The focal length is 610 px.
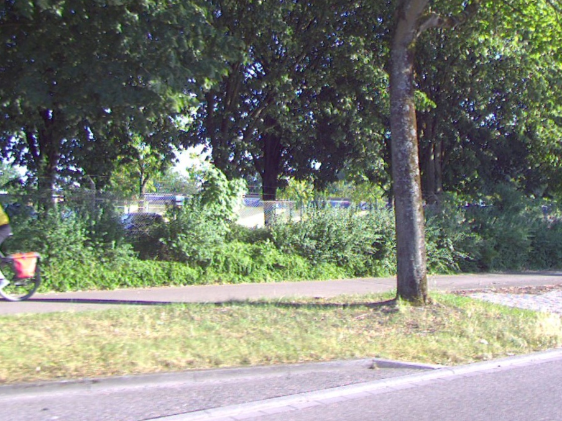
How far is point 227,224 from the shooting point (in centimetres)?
1539

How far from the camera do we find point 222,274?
44.1 ft

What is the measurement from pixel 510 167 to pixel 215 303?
75.2 ft

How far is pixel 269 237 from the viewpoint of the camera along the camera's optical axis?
1531cm

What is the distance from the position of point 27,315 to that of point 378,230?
996cm

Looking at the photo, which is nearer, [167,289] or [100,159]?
[167,289]

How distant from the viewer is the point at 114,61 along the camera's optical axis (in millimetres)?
9731

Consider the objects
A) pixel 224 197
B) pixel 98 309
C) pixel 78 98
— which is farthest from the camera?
pixel 224 197

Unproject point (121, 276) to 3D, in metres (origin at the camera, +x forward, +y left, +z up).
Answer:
(12.12, 3.22, -1.29)

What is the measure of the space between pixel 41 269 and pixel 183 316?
2817 millimetres

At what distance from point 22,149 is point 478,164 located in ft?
63.0

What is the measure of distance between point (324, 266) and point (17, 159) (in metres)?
12.0

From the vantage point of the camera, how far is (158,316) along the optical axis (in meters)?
8.52

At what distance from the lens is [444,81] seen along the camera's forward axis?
21367 millimetres

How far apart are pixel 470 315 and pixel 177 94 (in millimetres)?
5469

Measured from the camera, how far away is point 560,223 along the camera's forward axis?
21448mm

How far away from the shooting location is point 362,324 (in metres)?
8.72

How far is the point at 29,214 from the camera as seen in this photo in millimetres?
9666

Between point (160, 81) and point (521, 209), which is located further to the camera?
point (521, 209)

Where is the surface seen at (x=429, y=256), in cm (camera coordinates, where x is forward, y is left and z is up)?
(1742, -409, -124)

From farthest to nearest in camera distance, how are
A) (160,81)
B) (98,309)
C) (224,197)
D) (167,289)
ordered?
(224,197), (167,289), (160,81), (98,309)

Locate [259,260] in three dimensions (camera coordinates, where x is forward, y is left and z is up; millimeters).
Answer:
(14073, 513, -1109)

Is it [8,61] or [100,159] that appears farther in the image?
[100,159]
